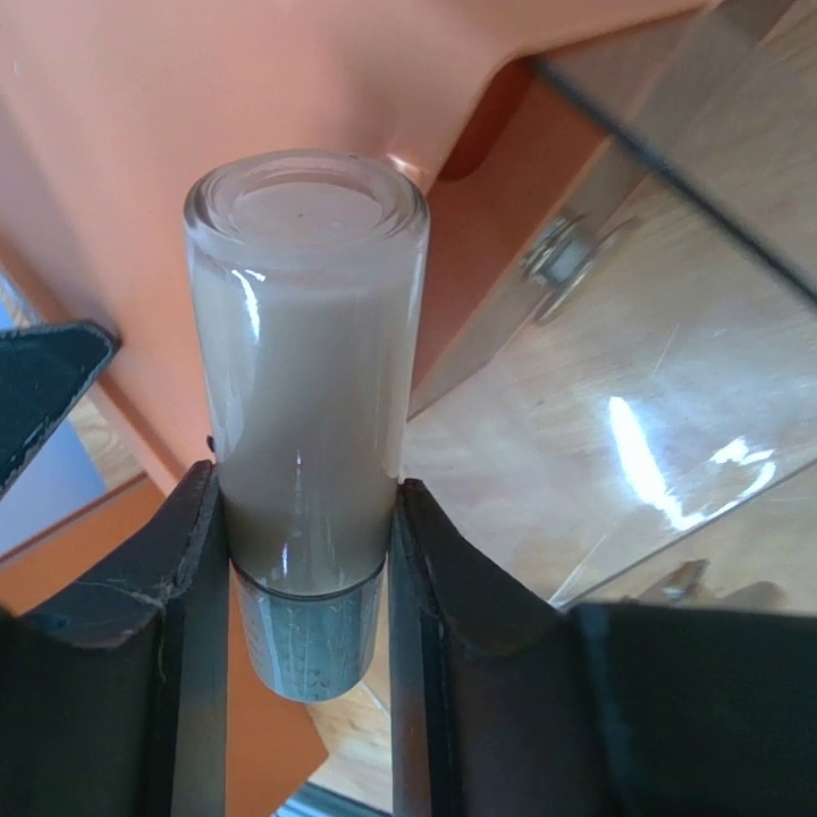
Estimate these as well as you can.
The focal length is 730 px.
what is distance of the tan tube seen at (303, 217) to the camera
9.0 centimetres.

